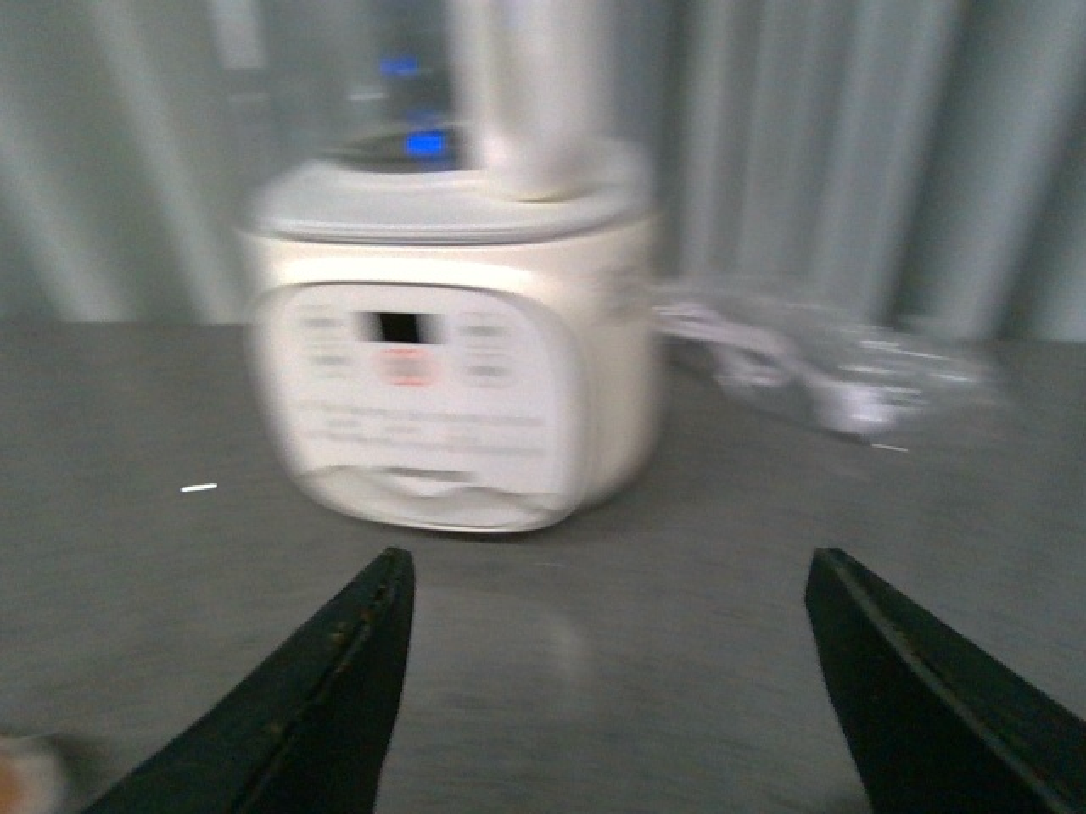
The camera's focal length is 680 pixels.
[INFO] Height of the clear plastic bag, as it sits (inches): 2
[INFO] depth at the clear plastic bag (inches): 18
